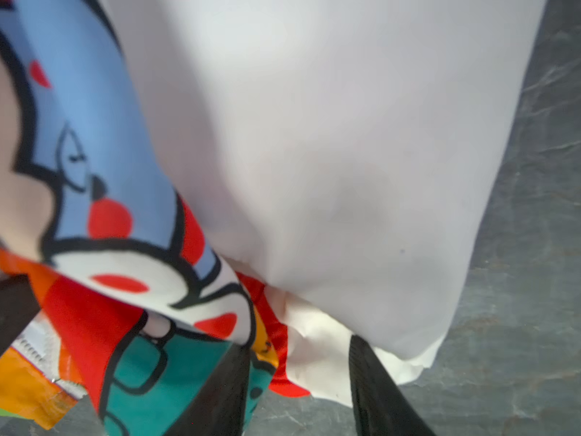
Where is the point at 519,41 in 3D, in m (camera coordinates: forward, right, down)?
(0.075, 0.075, -0.054)

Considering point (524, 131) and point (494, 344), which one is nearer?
point (524, 131)

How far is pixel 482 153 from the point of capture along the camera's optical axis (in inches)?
3.45

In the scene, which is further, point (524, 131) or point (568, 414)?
point (568, 414)

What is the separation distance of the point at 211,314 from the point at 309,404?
118 mm

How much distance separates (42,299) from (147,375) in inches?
1.88

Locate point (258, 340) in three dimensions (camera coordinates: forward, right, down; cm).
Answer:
(9.5, -1.2, 4.4)

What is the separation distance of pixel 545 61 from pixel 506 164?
3.2cm

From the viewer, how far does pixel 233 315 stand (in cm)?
8.0

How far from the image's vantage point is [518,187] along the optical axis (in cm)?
8.9

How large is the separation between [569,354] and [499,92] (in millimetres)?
112

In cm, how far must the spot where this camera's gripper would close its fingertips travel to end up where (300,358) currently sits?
1.8

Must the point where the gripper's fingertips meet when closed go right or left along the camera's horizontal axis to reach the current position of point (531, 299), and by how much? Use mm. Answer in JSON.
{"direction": "right", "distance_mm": 100}

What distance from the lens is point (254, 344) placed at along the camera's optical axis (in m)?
0.093

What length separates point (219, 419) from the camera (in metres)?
0.065

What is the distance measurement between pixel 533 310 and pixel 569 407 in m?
0.055

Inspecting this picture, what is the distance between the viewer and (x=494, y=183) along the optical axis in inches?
3.56

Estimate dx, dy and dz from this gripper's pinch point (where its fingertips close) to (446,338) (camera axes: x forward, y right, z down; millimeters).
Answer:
(21, 73, 7)

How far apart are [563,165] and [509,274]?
0.044m

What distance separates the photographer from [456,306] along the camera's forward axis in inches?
4.33

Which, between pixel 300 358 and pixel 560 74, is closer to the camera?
pixel 560 74

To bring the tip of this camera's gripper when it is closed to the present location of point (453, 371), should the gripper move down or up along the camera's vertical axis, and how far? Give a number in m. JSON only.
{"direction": "down", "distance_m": 0.024}

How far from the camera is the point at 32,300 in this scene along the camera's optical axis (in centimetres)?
10.5

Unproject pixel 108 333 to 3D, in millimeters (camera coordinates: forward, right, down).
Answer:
(97, -69, 41)

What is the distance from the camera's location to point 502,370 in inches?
4.53
